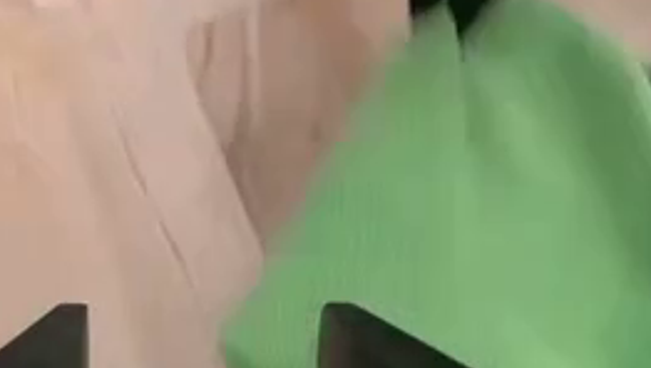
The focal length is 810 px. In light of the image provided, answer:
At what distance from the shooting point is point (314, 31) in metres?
0.292

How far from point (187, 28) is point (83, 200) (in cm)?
7.6

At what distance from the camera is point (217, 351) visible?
0.240 metres

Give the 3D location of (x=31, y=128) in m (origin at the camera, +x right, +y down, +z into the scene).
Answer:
(-0.105, -0.020, 0.274)

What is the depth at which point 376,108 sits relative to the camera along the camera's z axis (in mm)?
252

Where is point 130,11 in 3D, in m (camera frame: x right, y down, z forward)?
(-0.074, -0.065, 0.297)

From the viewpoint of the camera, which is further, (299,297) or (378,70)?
(378,70)

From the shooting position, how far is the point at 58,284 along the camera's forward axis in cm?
24.8

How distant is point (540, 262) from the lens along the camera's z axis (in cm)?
25.1

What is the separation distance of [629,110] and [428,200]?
66mm

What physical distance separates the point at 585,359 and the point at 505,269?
0.031 meters

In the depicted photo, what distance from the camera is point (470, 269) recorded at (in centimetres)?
24.6

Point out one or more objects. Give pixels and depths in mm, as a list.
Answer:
- green towel (545, 242): 254 mm

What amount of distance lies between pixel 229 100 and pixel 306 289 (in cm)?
7.7

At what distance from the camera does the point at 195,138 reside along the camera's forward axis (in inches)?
10.74

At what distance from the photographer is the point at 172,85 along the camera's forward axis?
28.2 cm
